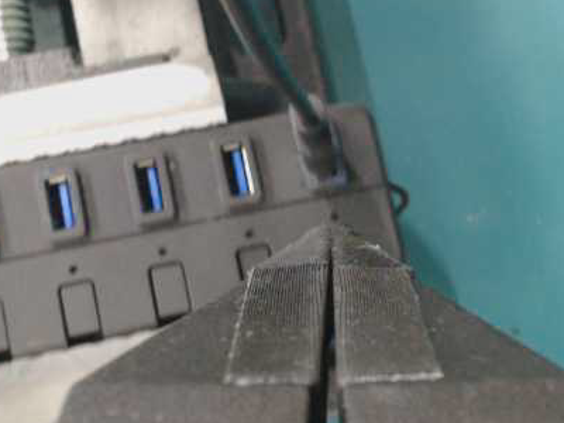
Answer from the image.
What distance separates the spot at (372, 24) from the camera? 28.5 centimetres
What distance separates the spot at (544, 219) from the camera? 27.1 centimetres
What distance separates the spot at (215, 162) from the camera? 21.8 centimetres
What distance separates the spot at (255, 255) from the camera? 21.4 centimetres
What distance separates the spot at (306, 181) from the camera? 21.5 centimetres
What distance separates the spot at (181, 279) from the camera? 21.2 centimetres
